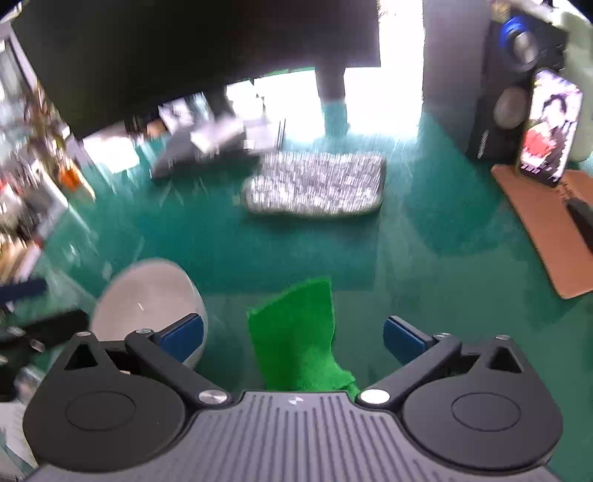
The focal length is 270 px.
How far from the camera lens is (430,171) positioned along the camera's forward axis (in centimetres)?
30.2

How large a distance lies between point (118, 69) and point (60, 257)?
0.321m

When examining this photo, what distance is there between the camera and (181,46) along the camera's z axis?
261 mm

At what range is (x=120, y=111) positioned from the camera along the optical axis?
0.329 m

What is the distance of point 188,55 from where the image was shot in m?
0.273

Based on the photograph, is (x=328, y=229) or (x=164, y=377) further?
(x=328, y=229)

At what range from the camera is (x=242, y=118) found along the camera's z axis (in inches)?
17.31

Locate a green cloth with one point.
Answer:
[297,334]

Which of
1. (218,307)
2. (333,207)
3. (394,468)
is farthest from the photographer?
(333,207)

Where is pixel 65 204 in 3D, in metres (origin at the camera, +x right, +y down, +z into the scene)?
(-0.496, -0.102, 0.452)

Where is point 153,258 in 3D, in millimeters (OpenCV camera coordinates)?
(-163, 10, 302)

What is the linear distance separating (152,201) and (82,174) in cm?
37.8

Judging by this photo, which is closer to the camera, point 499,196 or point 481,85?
point 481,85

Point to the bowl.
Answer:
(148, 297)

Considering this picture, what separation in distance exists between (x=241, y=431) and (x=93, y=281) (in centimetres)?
36.3

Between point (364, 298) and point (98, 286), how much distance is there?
321mm

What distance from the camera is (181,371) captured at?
2.59 inches

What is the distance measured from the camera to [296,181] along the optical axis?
12.55 inches

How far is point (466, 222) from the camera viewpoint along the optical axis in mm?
250
